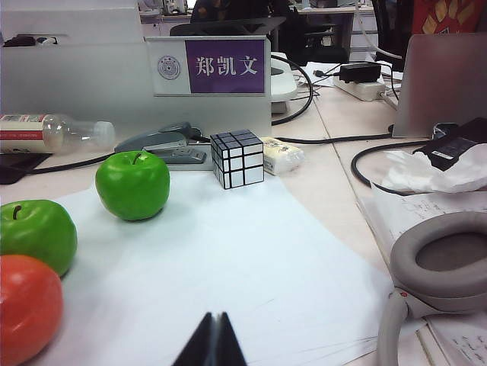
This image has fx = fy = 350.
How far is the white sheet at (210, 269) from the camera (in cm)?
33.3
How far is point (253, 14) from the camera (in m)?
2.579
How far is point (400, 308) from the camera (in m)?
0.253
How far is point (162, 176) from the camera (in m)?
0.389
